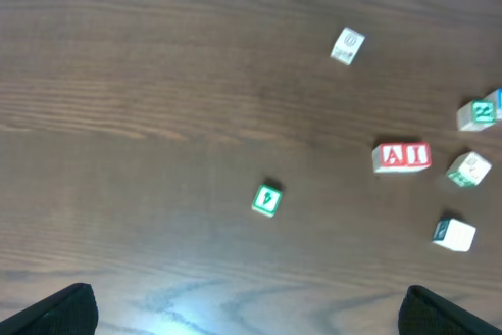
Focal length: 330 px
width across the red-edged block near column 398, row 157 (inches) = 1.4
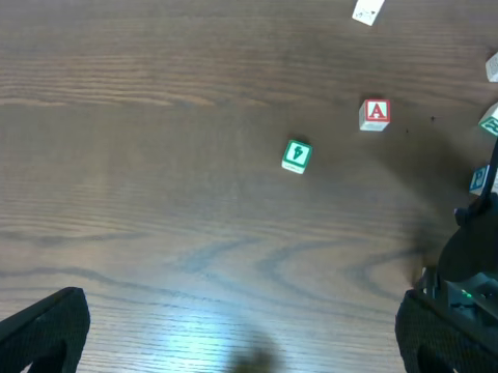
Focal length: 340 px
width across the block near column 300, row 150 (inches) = 1.2
